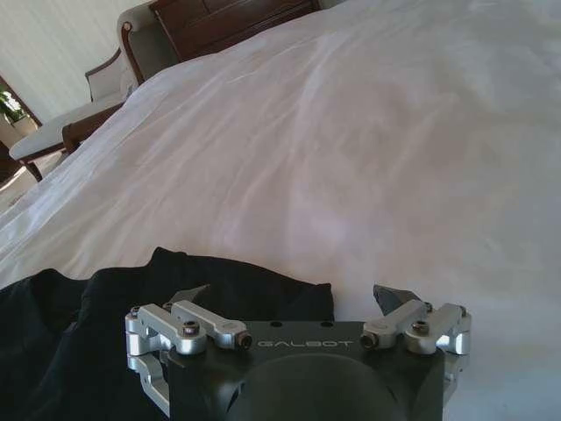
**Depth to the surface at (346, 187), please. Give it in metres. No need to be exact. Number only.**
0.30

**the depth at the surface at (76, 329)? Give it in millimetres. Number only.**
277

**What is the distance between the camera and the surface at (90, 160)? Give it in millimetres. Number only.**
669

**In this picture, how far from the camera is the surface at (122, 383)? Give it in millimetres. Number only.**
241

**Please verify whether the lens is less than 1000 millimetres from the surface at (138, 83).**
nope

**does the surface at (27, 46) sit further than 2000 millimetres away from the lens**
yep

